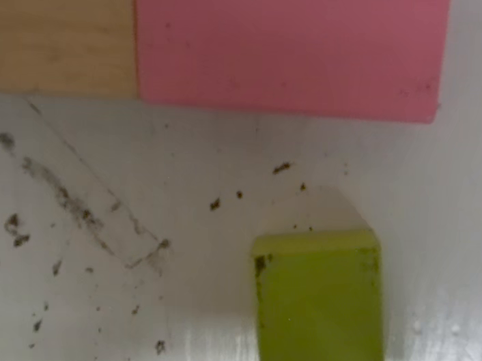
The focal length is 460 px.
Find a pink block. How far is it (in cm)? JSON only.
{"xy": [272, 28], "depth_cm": 8.7}
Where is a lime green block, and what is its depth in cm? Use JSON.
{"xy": [317, 272], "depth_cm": 9.9}
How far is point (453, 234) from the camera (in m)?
0.11
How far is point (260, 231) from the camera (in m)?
0.11
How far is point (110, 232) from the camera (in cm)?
11.2
